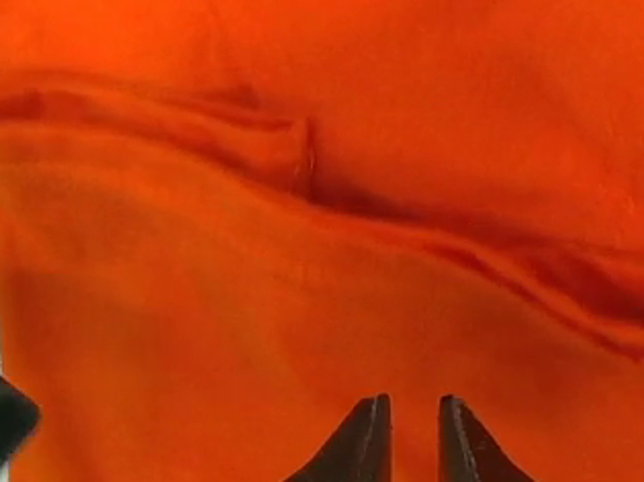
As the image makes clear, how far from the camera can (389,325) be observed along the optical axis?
18.0 cm

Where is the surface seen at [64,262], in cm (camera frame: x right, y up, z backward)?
(-6.8, -0.6, -22.3)

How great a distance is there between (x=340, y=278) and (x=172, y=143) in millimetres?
47

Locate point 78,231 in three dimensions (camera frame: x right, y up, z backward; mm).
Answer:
(-61, 2, -214)

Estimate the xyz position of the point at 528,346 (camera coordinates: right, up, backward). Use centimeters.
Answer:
(4.5, -2.3, -16.9)

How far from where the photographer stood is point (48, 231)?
21.8 centimetres

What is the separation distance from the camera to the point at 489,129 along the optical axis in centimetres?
16.6

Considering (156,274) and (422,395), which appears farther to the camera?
(156,274)

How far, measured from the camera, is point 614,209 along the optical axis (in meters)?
0.157

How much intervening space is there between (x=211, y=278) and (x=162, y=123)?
3.8 centimetres

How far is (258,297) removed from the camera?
7.52 inches

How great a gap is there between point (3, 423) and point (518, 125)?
11.5 centimetres

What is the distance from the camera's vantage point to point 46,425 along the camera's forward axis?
0.236 meters

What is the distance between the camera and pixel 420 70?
6.71 inches

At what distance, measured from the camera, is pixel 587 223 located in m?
0.160

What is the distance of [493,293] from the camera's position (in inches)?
6.40

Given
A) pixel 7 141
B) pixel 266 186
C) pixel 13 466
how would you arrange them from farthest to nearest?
pixel 13 466, pixel 7 141, pixel 266 186

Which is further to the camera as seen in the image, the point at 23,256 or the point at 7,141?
the point at 23,256

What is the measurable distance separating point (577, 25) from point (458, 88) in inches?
1.04

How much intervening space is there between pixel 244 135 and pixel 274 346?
51 millimetres

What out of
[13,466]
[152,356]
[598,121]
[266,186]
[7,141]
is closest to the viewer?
[598,121]

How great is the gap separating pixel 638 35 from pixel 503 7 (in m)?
0.027

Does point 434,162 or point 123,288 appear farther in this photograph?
point 123,288
